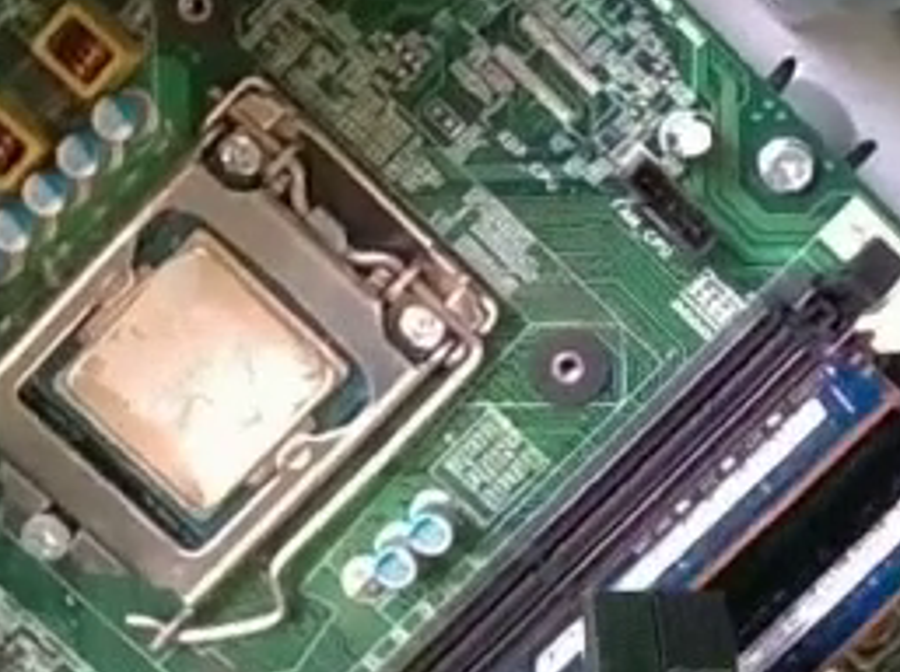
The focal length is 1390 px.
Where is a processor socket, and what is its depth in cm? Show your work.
Location: (274, 327)
Opposite edges: (82, 528), (385, 197)
Size in the image = sqrt((385 - 82)**2 + (528 - 197)**2) = 449 px
Real size ~ 6.6 cm
Distance = focal length * real size / size in the image = 1390 * 6.6 / 449 = 20.4 cm
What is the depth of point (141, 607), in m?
0.209
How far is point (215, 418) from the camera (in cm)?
20.1
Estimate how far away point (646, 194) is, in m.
0.193
